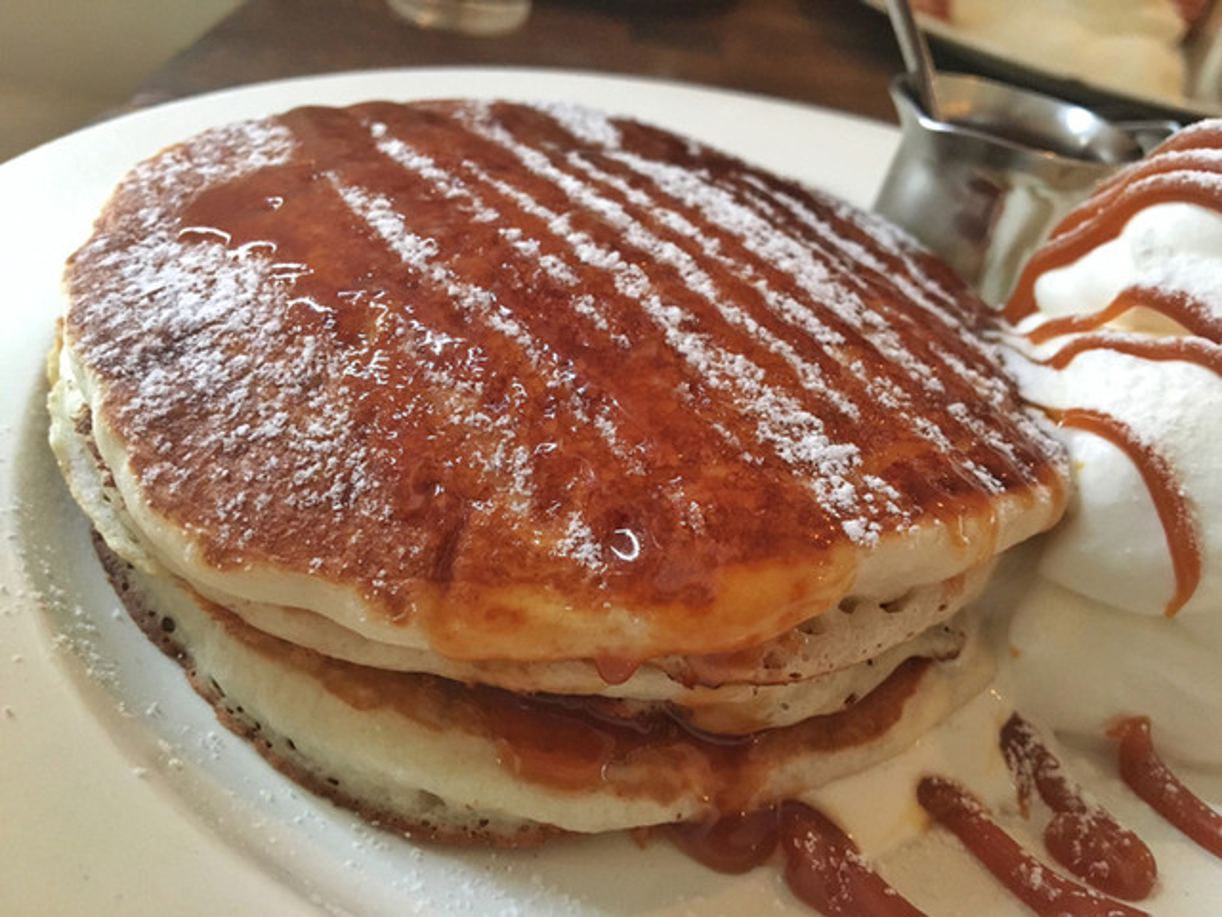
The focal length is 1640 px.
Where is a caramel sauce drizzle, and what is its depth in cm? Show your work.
Position in the image: (1158, 490)
Endpoints: (1085, 407), (1200, 581)
Size in the image = √((1200 - 1085)² + (581 - 407)²) = 209 px
Real size ≈ 3.0 cm
Distance = focal length × real size / size in the image = 1640 × 3.0 / 209 = 23.5 cm
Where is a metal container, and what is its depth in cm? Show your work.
Position in the image: (997, 172)
Endpoints: (875, 207), (1169, 123)
Size in the image = √((1169 - 875)² + (207 - 123)²) = 306 px
Real size ≈ 6.0 cm
Distance = focal length × real size / size in the image = 1640 × 6.0 / 306 = 32.2 cm
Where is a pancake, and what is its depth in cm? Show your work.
Position in the image: (539, 459)
Endpoints: (58, 352), (1043, 528)
Size in the image = √((1043 - 58)² + (528 - 352)²) = 1001 px
Real size ≈ 13.6 cm
Distance = focal length × real size / size in the image = 1640 × 13.6 / 1001 = 22.3 cm
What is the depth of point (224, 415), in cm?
21.7
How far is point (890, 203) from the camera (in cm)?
33.8
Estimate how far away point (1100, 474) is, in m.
0.241
